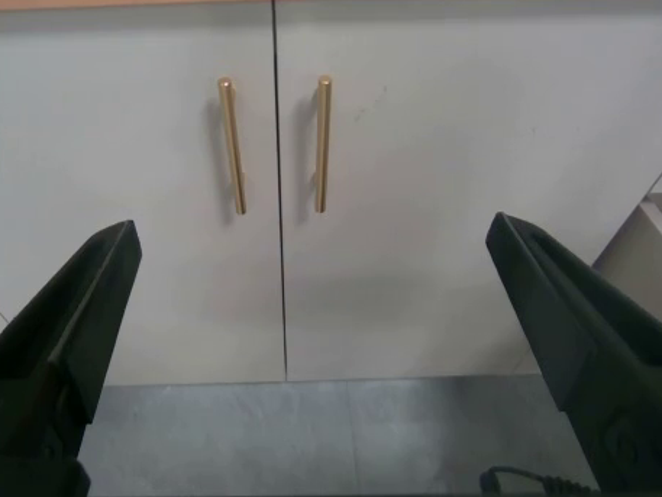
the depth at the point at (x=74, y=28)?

~32.4 centimetres

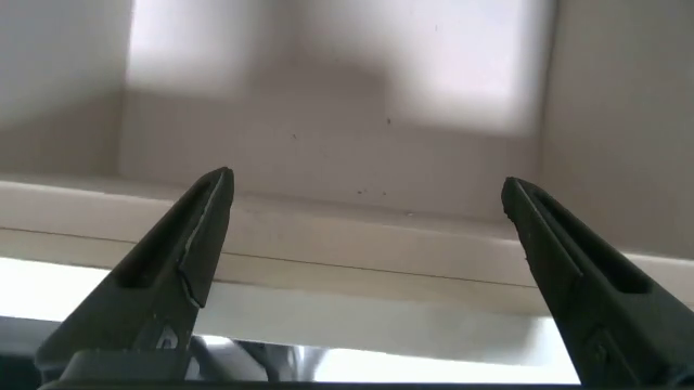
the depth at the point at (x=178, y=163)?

~27.2 centimetres

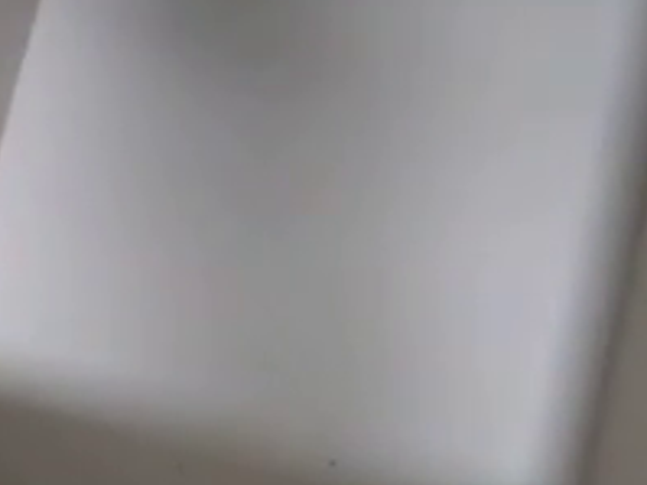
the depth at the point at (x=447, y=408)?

~55.0 centimetres

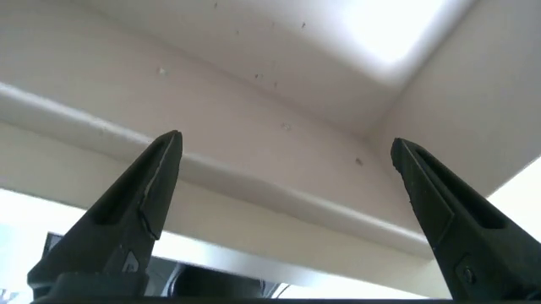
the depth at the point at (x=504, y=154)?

~17.5 centimetres

